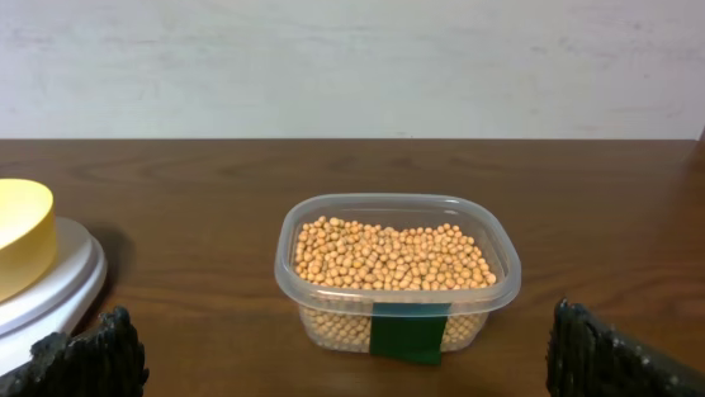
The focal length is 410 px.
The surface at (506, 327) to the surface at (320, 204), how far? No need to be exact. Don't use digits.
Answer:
Seventeen centimetres.
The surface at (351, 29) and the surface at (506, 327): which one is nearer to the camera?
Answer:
The surface at (506, 327).
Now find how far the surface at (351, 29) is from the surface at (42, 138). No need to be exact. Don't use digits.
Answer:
Forty-nine centimetres.
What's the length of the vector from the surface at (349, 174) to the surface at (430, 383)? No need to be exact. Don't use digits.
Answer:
Thirty centimetres.
